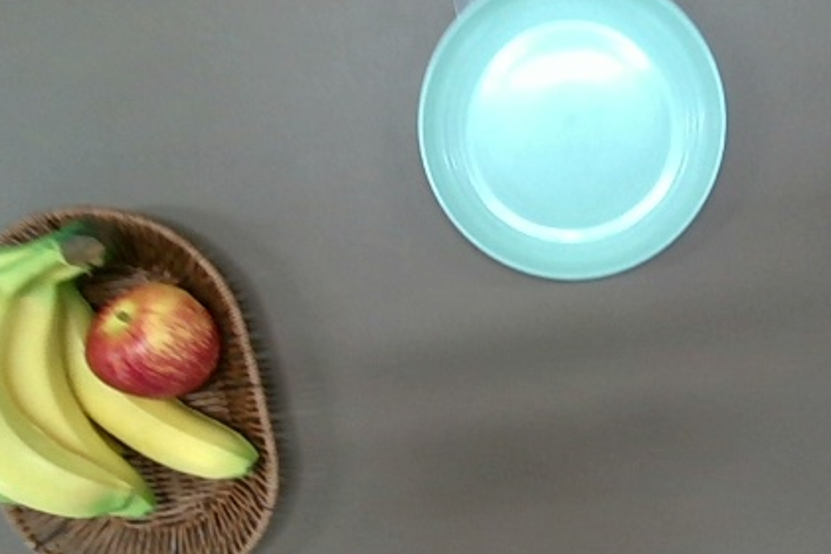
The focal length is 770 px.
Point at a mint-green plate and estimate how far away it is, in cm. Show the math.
Location: (572, 117)
Opposite edges: (420, 122), (725, 122)
Size in the image = 725 − 420 = 305 px
Real size ≈ 19.5 cm
Depth = focal length × real size / size in the image = 770 × 19.5 / 305 = 49.2 cm
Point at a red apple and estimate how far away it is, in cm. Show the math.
Location: (155, 341)
Opposite edges: (110, 300), (197, 387)
Size in the image = √((197 − 110)² + (387 − 300)²) = 123 px
Real size ≈ 7.6 cm
Depth = focal length × real size / size in the image = 770 × 7.6 / 123 = 47.6 cm
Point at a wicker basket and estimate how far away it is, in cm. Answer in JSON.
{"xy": [206, 523], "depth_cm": 55.1}
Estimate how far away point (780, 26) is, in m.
0.502
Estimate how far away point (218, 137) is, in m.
0.518
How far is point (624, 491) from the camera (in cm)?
55.9
